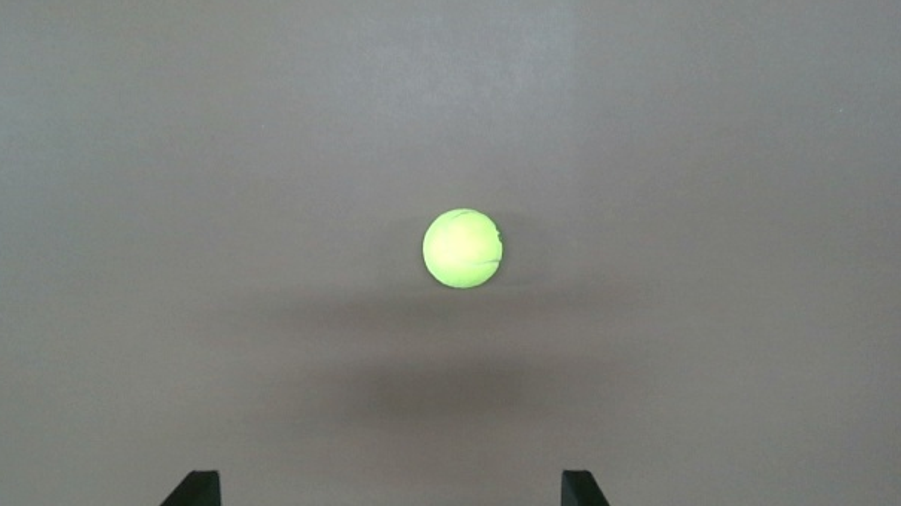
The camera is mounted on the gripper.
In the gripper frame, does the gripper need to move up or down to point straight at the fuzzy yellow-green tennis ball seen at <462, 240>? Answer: up
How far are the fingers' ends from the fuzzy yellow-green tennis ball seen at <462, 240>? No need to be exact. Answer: about 32 cm
